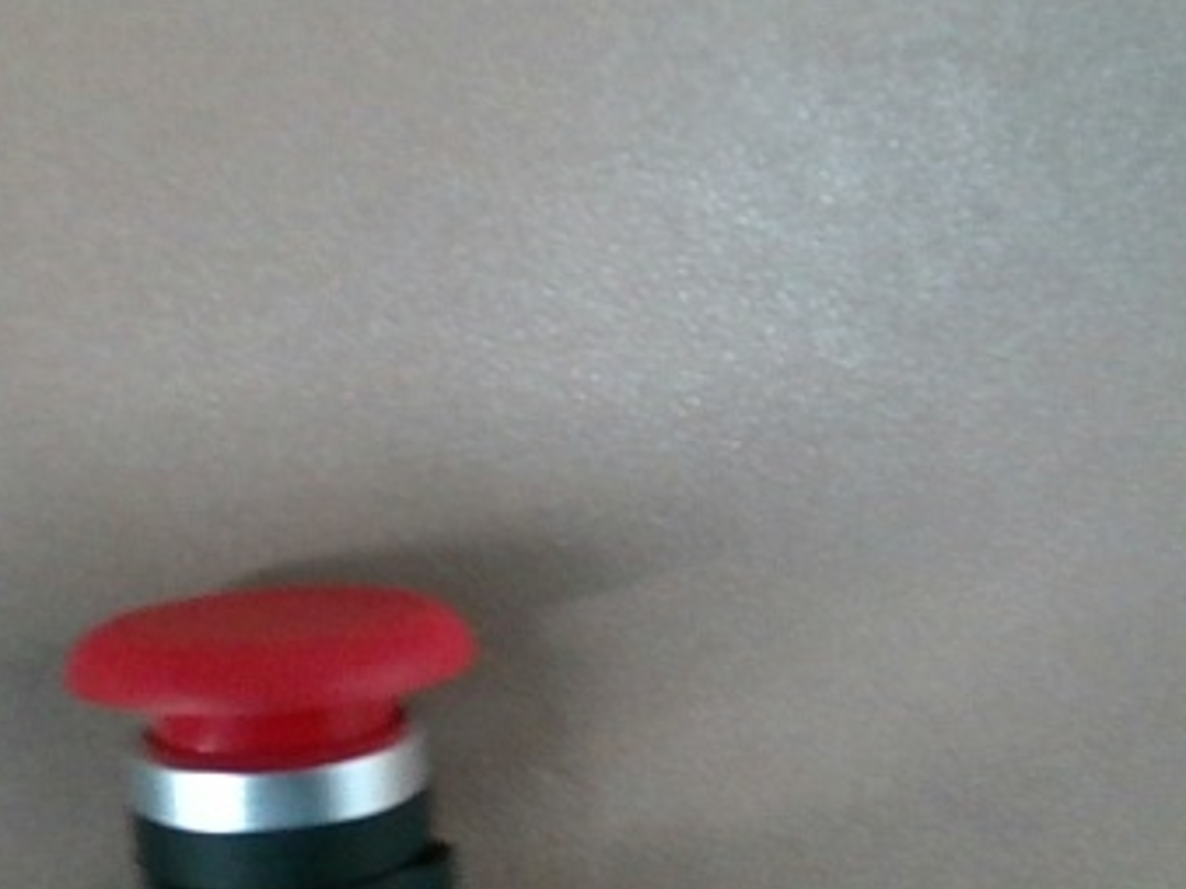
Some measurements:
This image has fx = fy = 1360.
Prompt: Longest visible extent of the red cap @ (257, 677)?
1) 2.3 cm
2) 3.9 cm
Response: 2

Prompt: How far is the red cap @ (257, 677) from where the picture was taken?
1) 58.3 cm
2) 12.8 cm
3) 27.3 cm
Response: 2

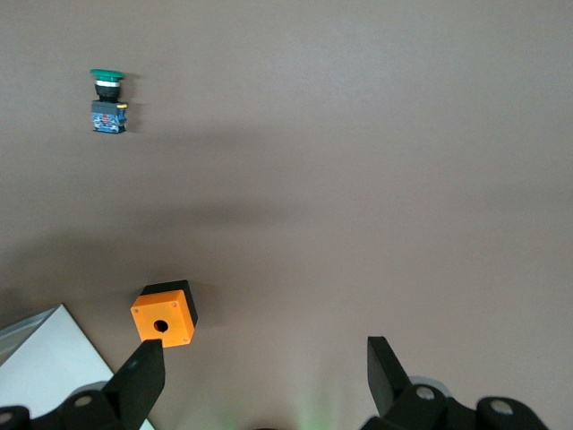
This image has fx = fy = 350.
Prompt: How far is the orange box @ (164, 313) from where the picture was taken?
1) 24.4 cm
2) 51.2 cm
3) 11.6 cm
Response: 2

